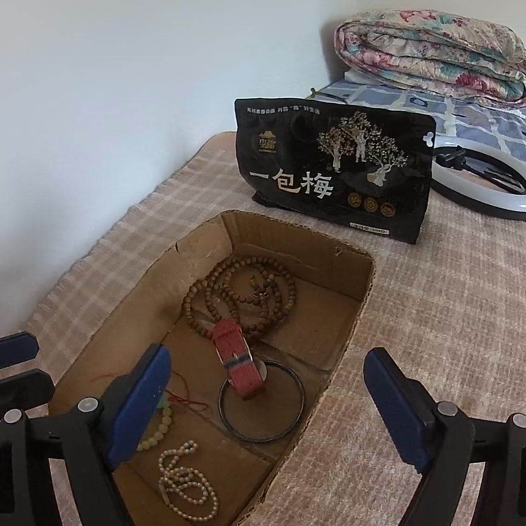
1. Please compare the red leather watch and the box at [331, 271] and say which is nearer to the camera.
red leather watch
